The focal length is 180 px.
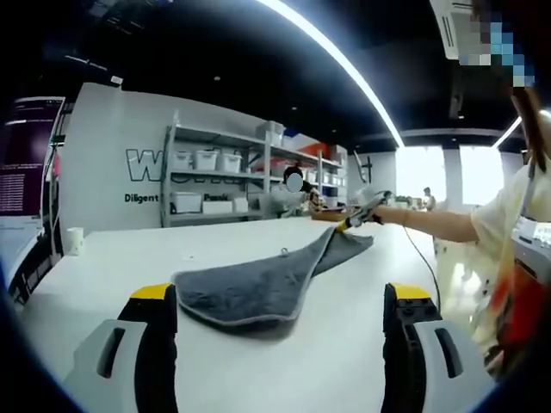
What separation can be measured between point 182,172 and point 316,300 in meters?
2.160

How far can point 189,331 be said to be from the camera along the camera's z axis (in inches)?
7.30

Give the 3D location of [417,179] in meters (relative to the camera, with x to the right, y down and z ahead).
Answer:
(4.340, -0.823, 4.441)

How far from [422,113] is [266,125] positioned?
3.699 metres

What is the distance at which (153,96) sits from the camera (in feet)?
6.420

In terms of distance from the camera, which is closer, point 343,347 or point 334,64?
point 343,347

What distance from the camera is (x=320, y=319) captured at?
0.769 ft

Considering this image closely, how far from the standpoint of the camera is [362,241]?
66.6 cm

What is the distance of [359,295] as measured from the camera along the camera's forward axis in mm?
295

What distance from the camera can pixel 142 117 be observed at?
1.900 meters

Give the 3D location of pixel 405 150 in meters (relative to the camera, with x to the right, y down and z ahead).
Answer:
(4.163, -1.823, 4.722)

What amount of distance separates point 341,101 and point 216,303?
3.654 metres

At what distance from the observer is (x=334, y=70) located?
2.071 metres

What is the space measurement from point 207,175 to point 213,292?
2.754m

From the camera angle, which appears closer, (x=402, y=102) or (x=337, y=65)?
(x=337, y=65)

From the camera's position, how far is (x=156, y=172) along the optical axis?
2.175 m

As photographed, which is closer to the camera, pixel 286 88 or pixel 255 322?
pixel 255 322
